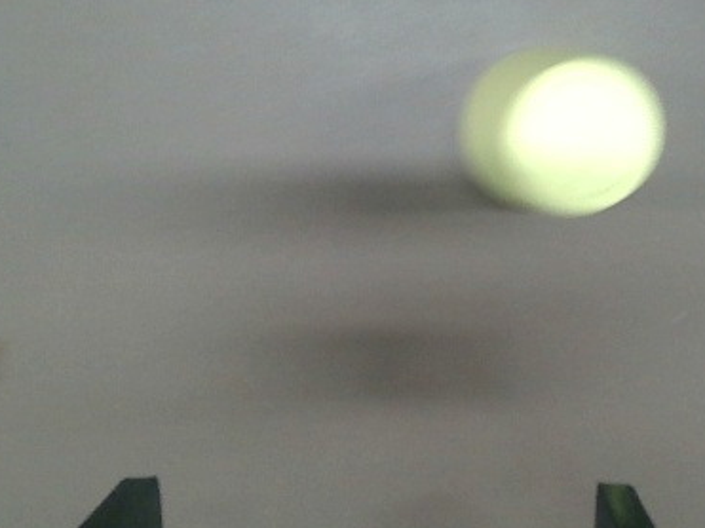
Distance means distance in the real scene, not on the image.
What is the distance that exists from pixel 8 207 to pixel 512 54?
0.251 metres

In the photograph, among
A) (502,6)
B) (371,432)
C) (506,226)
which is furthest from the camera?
(371,432)

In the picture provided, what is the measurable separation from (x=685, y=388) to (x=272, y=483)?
21.8 cm

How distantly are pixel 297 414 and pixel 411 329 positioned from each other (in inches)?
2.89

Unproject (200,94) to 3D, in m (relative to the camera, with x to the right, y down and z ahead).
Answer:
(-0.070, -0.080, 0.349)

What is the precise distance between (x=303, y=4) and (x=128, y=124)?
0.327 ft

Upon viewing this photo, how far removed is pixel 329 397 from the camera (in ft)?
1.241

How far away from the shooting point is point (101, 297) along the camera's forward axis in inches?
14.82

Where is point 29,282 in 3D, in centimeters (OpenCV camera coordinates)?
(-15.6, 0.8, 37.8)

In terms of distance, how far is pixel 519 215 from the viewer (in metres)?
0.349

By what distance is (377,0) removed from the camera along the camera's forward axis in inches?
13.10

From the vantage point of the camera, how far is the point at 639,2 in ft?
1.057

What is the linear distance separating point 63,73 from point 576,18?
0.786 ft

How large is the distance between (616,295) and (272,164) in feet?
0.589

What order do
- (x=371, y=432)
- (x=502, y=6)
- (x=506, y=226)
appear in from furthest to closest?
(x=371, y=432) > (x=506, y=226) > (x=502, y=6)

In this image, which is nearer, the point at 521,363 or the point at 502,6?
the point at 502,6

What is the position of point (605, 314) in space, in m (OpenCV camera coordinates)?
(0.126, 0.025, 0.356)

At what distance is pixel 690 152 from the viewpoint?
0.335 m

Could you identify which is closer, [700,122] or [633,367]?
[700,122]

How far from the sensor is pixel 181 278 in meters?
0.371

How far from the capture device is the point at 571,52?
0.330 m

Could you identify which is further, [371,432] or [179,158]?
[371,432]

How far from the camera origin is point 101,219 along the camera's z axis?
0.367 meters
